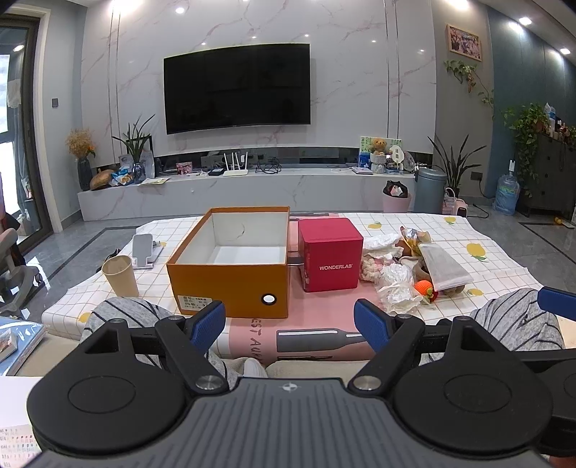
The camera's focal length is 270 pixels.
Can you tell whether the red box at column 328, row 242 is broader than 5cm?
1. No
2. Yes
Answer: 2
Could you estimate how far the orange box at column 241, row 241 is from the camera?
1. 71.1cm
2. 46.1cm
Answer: 1
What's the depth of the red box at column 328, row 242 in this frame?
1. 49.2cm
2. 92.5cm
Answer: 1
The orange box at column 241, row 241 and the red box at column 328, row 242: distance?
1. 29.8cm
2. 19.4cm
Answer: 1
